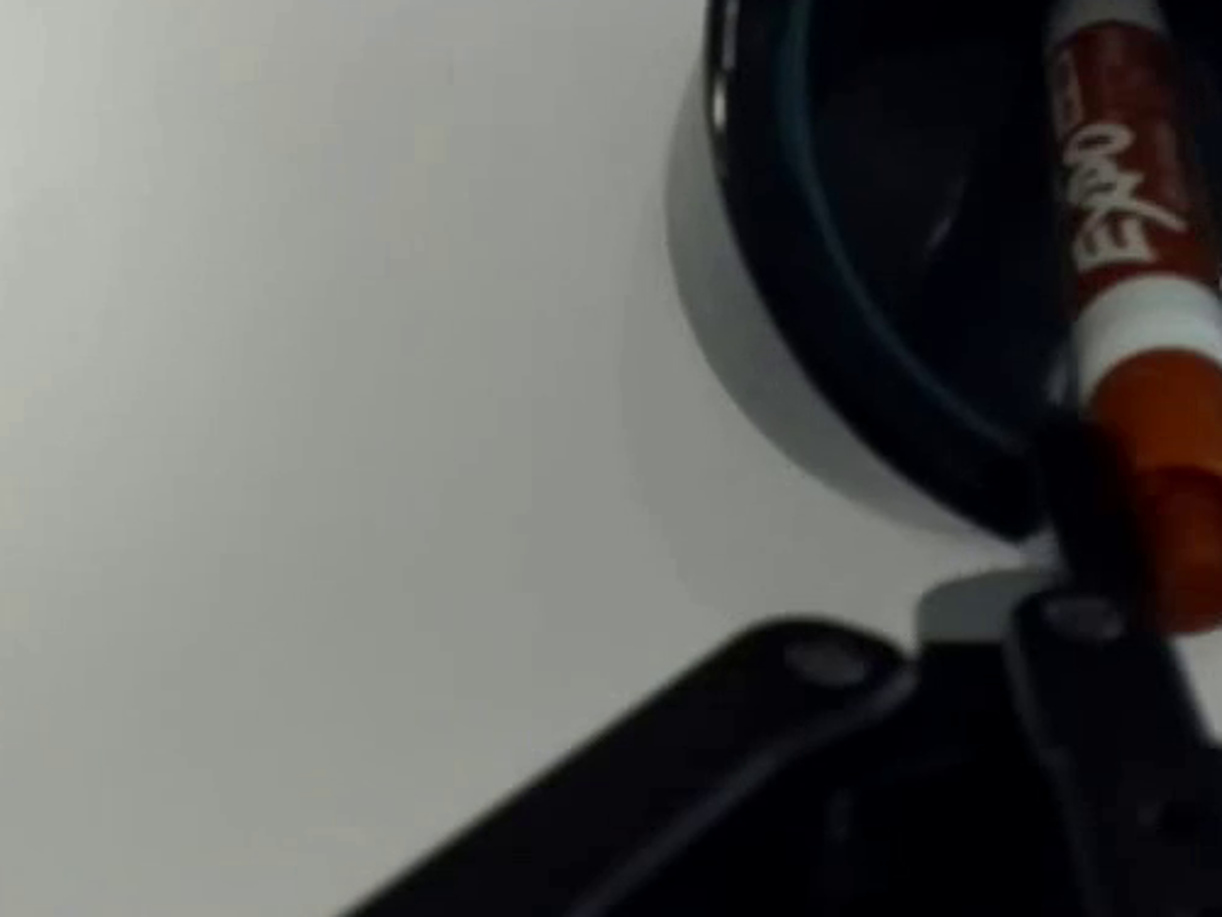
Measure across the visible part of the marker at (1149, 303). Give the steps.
Physical size ~ 1.5 cm
Edges: (1073, 316), (1220, 291)
Apparent size = sqrt((1220 - 1073)**2 + (316 - 291)**2) = 149 px
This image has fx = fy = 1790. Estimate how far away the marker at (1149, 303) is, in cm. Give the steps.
Depth = focal length * physical size / apparent size = 1790 * 1.5 / 149 = 18.0 cm
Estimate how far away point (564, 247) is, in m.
0.26
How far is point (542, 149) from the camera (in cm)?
26.4
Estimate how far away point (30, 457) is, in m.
0.25
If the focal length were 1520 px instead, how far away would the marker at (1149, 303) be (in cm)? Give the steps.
Depth = focal length * physical size / apparent size = 1520 * 1.5 / 149 = 15.3 cm
